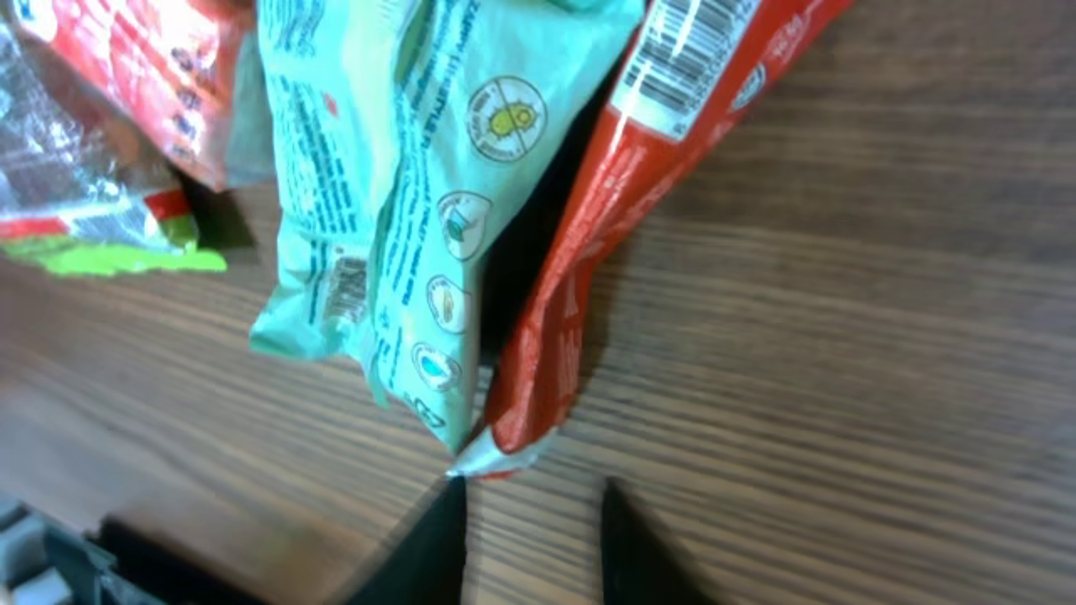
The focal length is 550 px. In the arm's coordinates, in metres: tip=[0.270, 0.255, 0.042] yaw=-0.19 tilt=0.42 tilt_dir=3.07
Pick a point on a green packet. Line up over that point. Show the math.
Green packet: pixel (431, 91)
Going straight down, the gripper lands at: (619, 350)
Gap right in the picture ≈ -0.025 m
Gap up in the picture ≈ 0.065 m
Picture right, in the arm's axes = (cos(yaw), sin(yaw)) = (cos(-0.19), sin(-0.19)) = (0.982, -0.189)
Picture up, in the arm's axes = (-sin(yaw), cos(yaw)) = (0.189, 0.982)
Move = gap right × picture right + gap up × picture up = -0.025 × (0.982, -0.189) + 0.065 × (0.189, 0.982) = (-0.012, 0.069) m
Target = tip + move = (0.270, 0.255) + (-0.012, 0.069) = (0.258, 0.324) m
Distance to move = √((-0.012)² + 0.069²) = 0.070 m
Lined up to begin with (within 0.02 m)? 0.070 ≥ 0.02, so no
